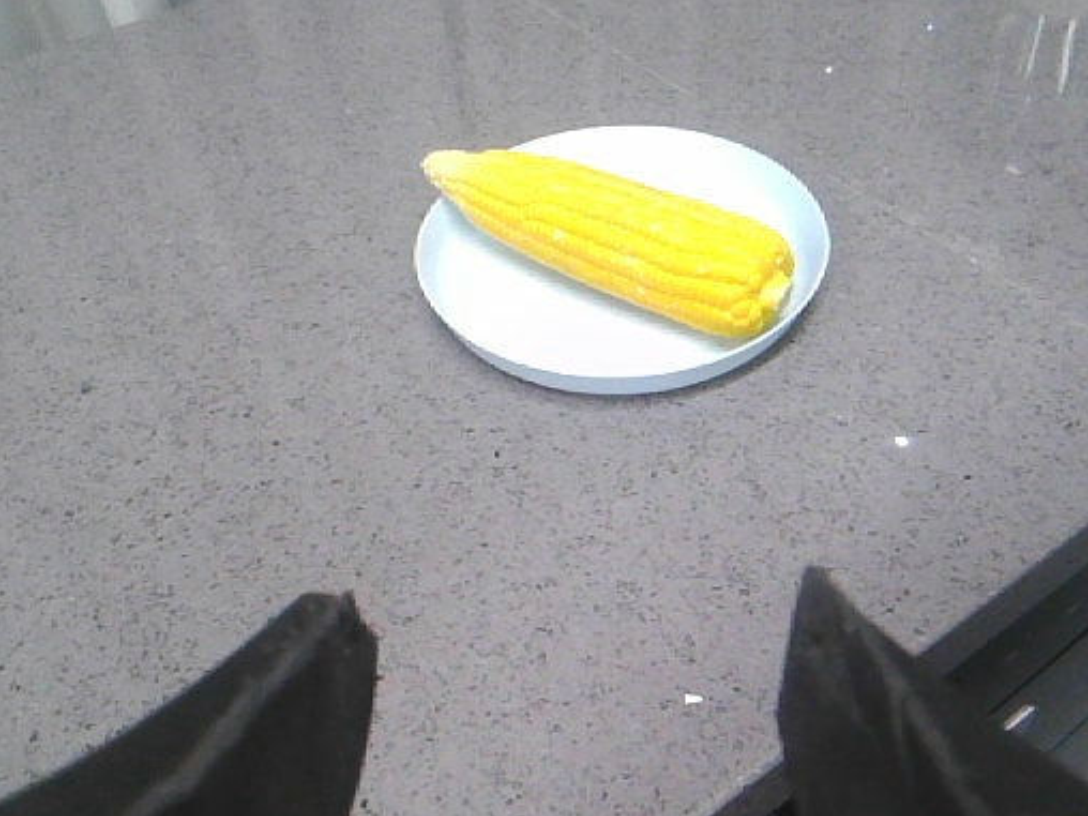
Query: Can you estimate how wide the corn @ (673,253) actually is (m)?
Result: 0.046 m.
